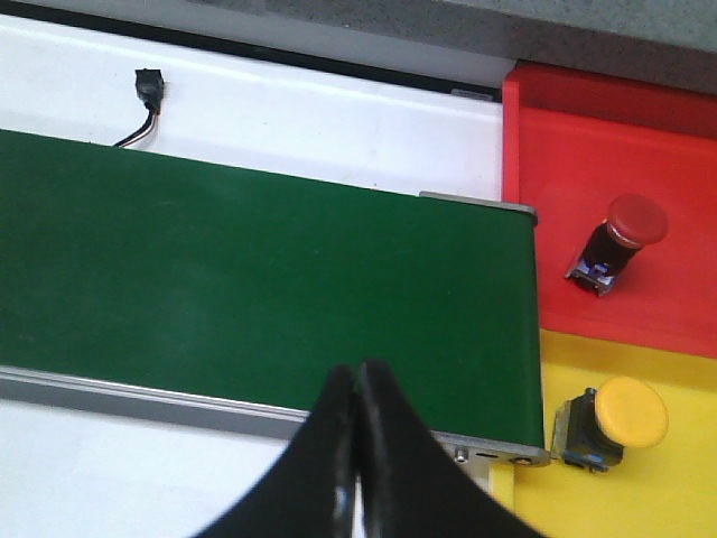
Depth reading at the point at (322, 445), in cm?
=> About 8.1 centimeters from the camera.
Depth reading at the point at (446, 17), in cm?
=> About 43.3 centimeters from the camera.
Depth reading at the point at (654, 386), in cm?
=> About 37.9 centimeters from the camera.
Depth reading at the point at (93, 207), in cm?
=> About 33.0 centimeters from the camera.
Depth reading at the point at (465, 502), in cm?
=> About 6.6 centimeters from the camera.
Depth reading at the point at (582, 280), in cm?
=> About 41.0 centimeters from the camera.
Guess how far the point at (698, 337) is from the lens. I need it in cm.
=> 40.3 centimeters, roughly.
